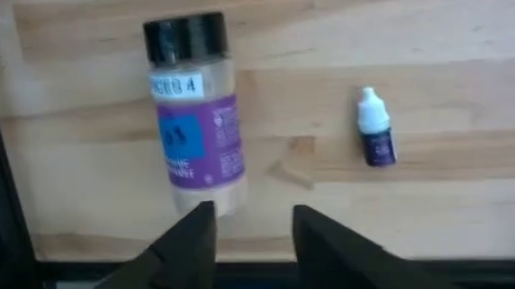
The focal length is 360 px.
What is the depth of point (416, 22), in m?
0.205
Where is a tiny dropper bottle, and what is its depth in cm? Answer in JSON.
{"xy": [374, 128], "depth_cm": 21.3}
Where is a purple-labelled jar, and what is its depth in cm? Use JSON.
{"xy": [191, 116], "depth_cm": 18.6}
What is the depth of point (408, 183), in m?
0.240
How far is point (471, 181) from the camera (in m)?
0.237
